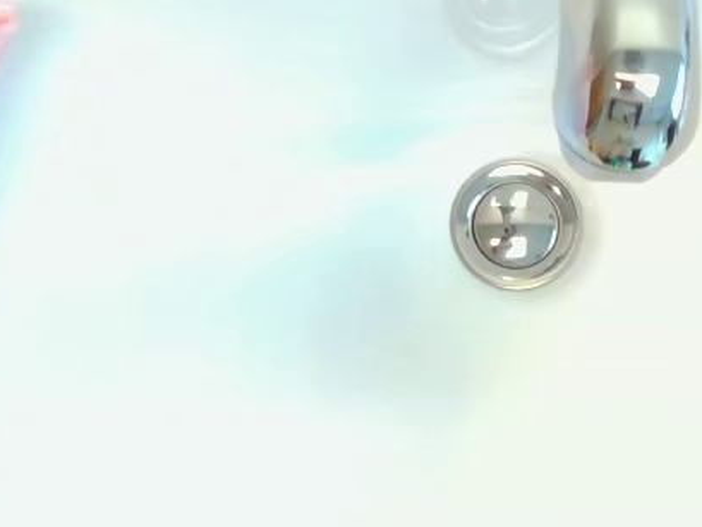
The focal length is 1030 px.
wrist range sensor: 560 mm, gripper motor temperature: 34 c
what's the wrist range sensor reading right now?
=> the wrist range sensor reads 560 mm.
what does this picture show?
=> a close view of what looks like a white sink with a chrome spout and a shiny round drain.
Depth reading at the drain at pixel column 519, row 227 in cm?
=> 38.1 centimeters
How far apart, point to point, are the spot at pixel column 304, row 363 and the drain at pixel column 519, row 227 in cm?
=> 9.4 centimeters
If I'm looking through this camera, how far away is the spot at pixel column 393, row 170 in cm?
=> 38.8 centimeters
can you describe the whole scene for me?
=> it's a bright, mostly white surface that looks like a sink basin, with a round shiny metal drain right of centre. a rounded chrome piece that looks like a faucet spout comes in from the top right, and something clear and round is partly visible at the top edge. there's also a bit of pink in the top left corner.
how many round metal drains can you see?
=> just one
